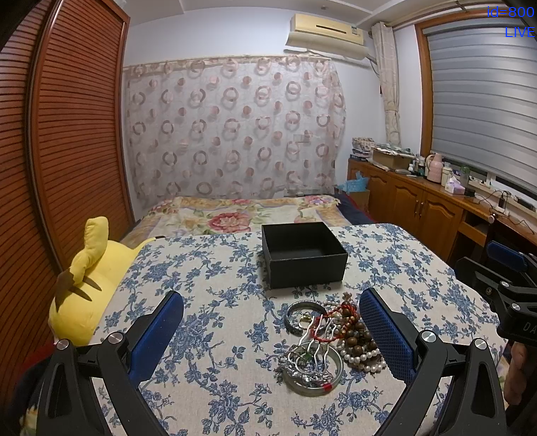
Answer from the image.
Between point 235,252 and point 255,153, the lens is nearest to point 235,252.
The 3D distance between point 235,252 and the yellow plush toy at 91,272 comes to 0.5 m.
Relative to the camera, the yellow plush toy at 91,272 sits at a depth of 0.5 m.
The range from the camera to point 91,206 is 0.8 m.
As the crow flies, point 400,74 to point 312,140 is 1.3 m.
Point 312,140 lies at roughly 2.2 m from the camera.
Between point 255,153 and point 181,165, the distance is 0.8 m.
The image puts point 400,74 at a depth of 1.6 m.
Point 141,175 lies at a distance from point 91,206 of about 1.4 m.
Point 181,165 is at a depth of 2.1 m.
